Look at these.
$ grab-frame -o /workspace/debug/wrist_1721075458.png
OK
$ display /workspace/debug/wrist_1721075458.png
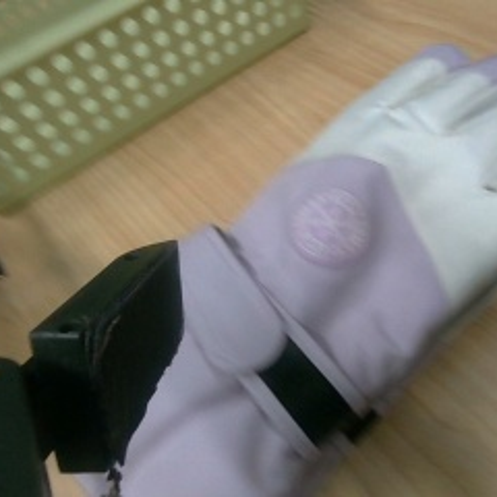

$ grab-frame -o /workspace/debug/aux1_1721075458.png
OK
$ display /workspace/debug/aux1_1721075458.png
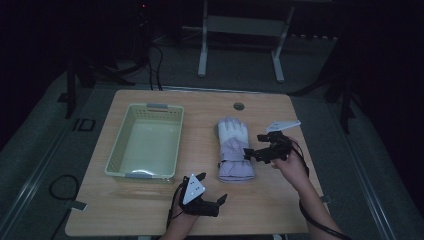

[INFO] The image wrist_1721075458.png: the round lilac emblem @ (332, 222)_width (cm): 2.8
